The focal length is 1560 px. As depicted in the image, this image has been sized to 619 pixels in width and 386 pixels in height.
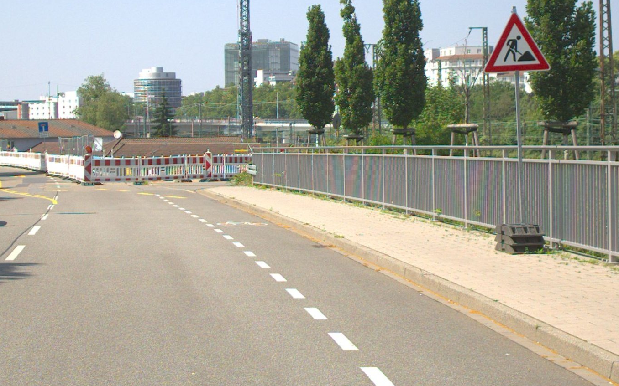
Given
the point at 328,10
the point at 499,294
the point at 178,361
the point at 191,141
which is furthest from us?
the point at 191,141

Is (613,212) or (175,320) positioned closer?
(175,320)

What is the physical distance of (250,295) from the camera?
15850mm

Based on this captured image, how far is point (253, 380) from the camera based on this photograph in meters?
10.1

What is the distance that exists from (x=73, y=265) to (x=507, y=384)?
1060cm

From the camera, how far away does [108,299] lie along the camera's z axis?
1536 centimetres

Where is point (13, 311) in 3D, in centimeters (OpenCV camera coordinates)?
(-268, 107, 1417)

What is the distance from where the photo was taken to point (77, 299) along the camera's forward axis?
15.3 m

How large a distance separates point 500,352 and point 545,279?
4.39 metres

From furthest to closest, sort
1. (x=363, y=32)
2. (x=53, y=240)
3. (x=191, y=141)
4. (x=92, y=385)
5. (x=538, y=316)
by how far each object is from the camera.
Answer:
(x=191, y=141) → (x=363, y=32) → (x=53, y=240) → (x=538, y=316) → (x=92, y=385)

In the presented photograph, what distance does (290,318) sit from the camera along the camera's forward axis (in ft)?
45.0

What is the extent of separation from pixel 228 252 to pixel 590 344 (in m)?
11.1

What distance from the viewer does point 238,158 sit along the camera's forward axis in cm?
6470

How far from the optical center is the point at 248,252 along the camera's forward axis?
21.9 metres

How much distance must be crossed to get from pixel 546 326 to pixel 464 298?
312cm

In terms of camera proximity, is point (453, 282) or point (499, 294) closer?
point (499, 294)

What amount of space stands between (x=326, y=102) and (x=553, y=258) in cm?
3529

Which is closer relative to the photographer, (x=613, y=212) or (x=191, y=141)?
(x=613, y=212)

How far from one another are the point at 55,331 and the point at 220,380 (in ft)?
9.74

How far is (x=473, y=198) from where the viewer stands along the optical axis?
82.7ft

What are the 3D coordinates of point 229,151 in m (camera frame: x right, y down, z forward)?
(-3.30, -1.70, 64.51)

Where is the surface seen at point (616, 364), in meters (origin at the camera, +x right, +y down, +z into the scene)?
(2.02, 1.12, 10.41)

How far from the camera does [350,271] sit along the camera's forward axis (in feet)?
62.0
